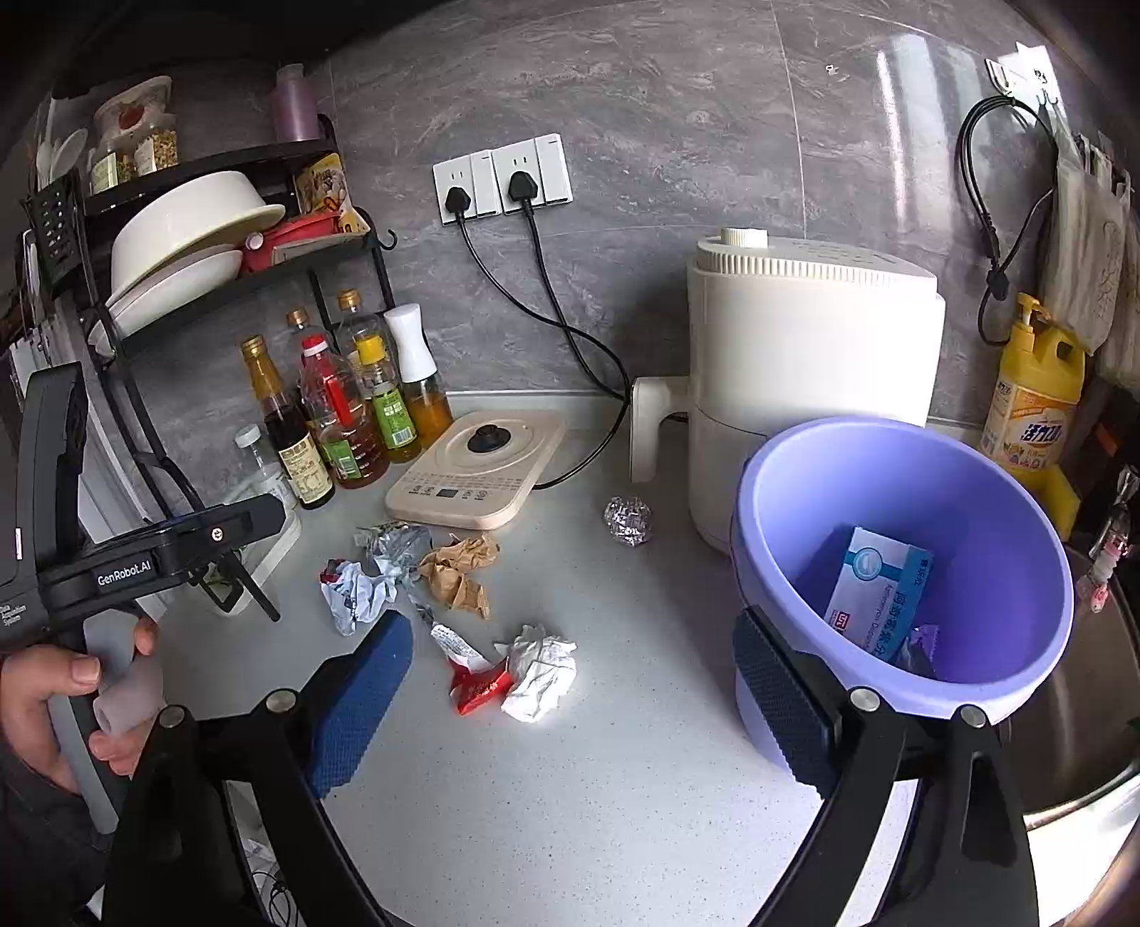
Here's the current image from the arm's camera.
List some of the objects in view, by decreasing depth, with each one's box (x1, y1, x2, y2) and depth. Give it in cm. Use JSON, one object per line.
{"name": "glass sauce bottle", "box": [338, 290, 420, 463], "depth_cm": 52.6}
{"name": "glass sauce bottle", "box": [301, 334, 388, 488], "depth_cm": 52.2}
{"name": "beige induction cooker", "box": [385, 411, 566, 530], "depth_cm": 49.1}
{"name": "glass sauce bottle", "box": [241, 335, 335, 509], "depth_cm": 47.6}
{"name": "crumpled foil ball", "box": [603, 496, 652, 547], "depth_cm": 38.8}
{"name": "crumpled brown paper", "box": [419, 535, 499, 620], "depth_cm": 36.1}
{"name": "crumpled white paper", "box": [321, 561, 396, 637], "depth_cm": 34.0}
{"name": "red wrapper", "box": [449, 660, 513, 715], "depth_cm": 28.8}
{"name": "crumpled white paper", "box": [501, 625, 577, 722], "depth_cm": 28.7}
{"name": "white air fryer", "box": [631, 228, 945, 552], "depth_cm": 23.3}
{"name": "blue and white box", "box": [826, 527, 933, 662], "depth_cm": 22.7}

